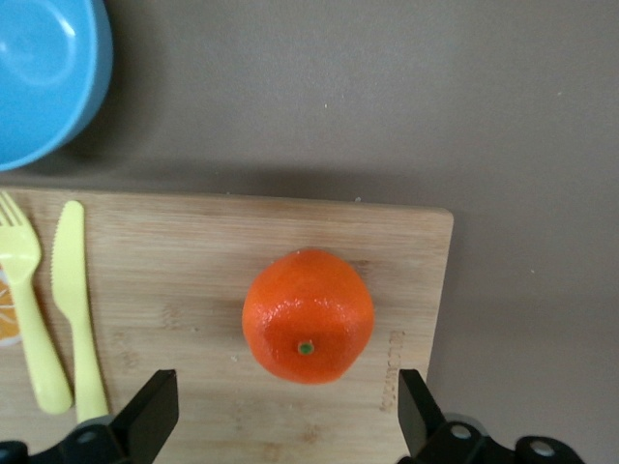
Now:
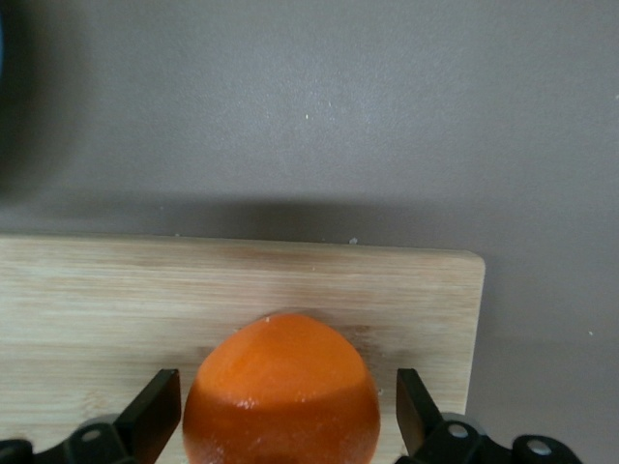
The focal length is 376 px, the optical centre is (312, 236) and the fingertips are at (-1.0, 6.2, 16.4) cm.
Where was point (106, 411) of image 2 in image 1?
[179, 319]
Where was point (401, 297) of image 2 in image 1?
[392, 240]
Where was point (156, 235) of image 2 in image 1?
[213, 193]
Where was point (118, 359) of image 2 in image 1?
[187, 282]
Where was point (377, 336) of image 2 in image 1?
[374, 268]
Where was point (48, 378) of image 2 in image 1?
[138, 294]
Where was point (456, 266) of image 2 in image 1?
[432, 218]
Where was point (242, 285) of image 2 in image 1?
[277, 230]
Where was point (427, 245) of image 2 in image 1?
[412, 203]
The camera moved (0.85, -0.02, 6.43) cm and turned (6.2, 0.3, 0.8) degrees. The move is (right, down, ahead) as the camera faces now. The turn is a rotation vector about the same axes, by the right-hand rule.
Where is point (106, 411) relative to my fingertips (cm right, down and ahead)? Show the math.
Match in image 1: (179, 319)
Lens distortion: small
With the camera's turn undone = (179, 319) rotated by (-6.2, -0.3, -0.8) degrees = (174, 365)
Shift in x = 174 - 106 = 68 px
Pixels from centre = 174 - 312 = -138 px
Depth = (focal length * move right - pixels from centre * move ahead) / shift = (376 * 0.85 - (-138) * 6.43) / 68 = (319.6 - (-887.34)) / 68 = 1206.94 / 68 = 17.7 cm
Right of the camera ~ -9.8 cm
Down from the camera ~ 8.4 cm
Offset = (right, down, depth) - fingertips = (-9.8, 8.4, 17.7) - (-1.0, 6.2, 16.4) = (-8.8, 2.2, 1.3) cm
Between the fingers? no
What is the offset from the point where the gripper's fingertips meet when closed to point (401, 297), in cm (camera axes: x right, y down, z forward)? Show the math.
Match in image 1: (392, 240)
Lens distortion: small
With the camera's turn undone = (392, 240) rotated by (-6.2, -0.3, -0.8) degrees = (391, 280)
Shift in y = 280 - 297 = -17 px
Pixels from centre = 280 - 236 = 44 px
Depth = (focal length * move down - pixels from centre * move ahead) / shift = (376 * (-0.02) - 44 * 6.43) / (-17) = (-7.52 - 282.92) / (-17) = -290.44 / (-17) = 17.1 cm
Right of the camera = (x - centre x) * depth / focal length = (401 - 312) * 17.1 / 376 = 4.0 cm
Down from the camera = (y - centre y) * depth / focal length = (297 - 236) * 17.1 / 376 = 2.8 cm
Offset = (right, down, depth) - fingertips = (4.0, 2.8, 17.1) - (-1.0, 6.2, 16.4) = (5.0, -3.4, 0.7) cm
Between the fingers? no
